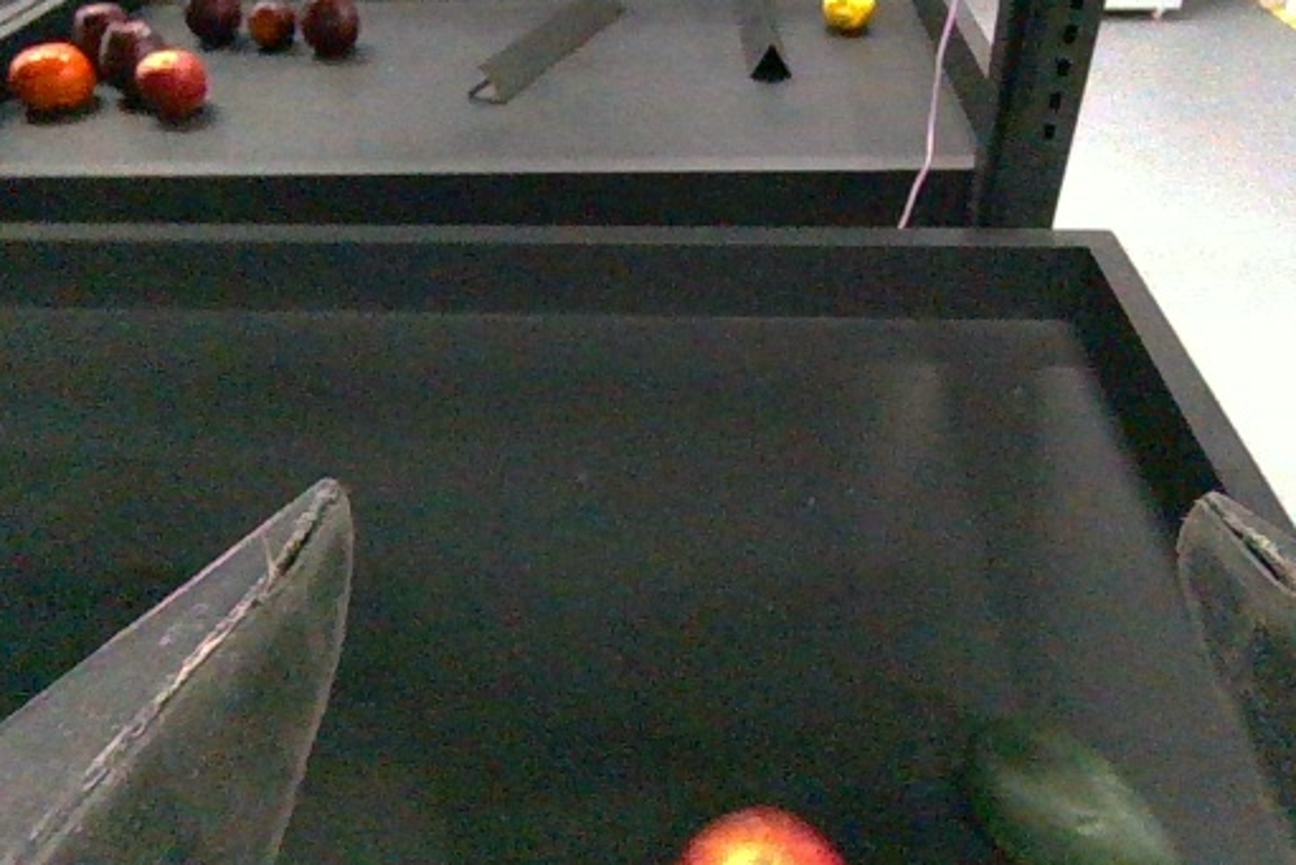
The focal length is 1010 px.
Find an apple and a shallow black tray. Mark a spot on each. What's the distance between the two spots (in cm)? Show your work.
Apple: at (759, 851), depth ~ 40.4 cm
Shallow black tray: at (729, 513), depth ~ 63.3 cm
Offset in the image plane ~ 8.8 cm
Depth offset = 63.3 - 40.4 = 22.9 cm
Straight-line distance = sqrt(offset in the image plane**2 + depth offset**2) = sqrt(8.8**2 + 22.9**2) = 24.5 cm
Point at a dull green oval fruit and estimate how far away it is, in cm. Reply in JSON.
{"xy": [1051, 800], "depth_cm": 42.5}
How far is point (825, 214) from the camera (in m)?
0.876
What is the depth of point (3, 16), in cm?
125.7
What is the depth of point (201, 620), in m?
0.077
